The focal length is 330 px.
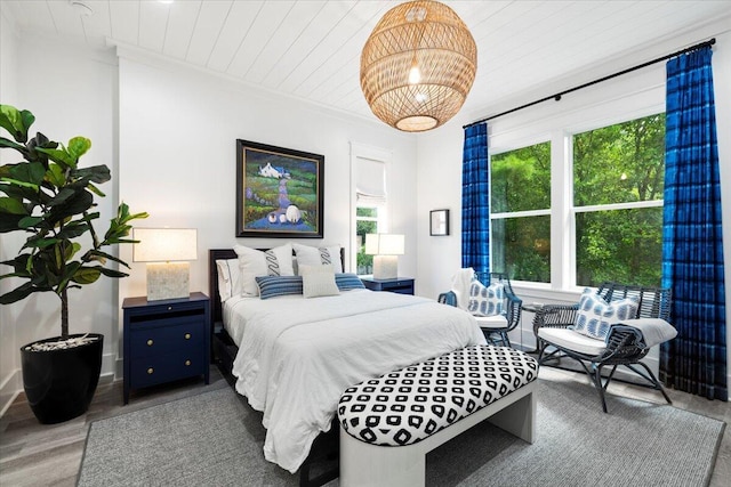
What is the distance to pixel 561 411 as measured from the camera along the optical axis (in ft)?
7.77

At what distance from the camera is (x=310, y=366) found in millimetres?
1677

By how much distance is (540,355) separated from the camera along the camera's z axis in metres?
2.93

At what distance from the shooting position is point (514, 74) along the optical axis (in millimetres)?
3414

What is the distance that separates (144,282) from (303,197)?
181 centimetres

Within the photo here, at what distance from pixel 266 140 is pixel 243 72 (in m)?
0.70

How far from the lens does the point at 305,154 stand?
3953 mm

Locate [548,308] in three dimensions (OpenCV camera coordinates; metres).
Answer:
(1.69, 0.60, 3.05)

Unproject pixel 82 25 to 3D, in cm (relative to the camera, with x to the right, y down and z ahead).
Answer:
(-225, -174, 264)

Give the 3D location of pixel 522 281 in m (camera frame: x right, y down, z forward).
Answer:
(1.90, 0.46, 4.01)

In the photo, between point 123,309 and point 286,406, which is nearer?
point 286,406

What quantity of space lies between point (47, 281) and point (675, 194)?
15.5 ft

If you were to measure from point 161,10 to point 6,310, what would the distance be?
2.56 m

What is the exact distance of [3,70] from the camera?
2391mm

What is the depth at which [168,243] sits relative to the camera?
8.93 feet

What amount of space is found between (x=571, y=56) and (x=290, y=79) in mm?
2736

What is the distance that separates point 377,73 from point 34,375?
287cm

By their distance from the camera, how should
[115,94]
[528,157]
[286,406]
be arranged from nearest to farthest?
[286,406] < [115,94] < [528,157]

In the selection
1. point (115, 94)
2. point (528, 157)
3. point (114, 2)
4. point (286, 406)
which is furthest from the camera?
point (528, 157)

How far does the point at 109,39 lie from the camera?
2.79 meters

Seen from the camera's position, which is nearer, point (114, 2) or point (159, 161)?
point (114, 2)

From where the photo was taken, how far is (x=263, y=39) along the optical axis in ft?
9.20

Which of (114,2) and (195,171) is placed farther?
(195,171)
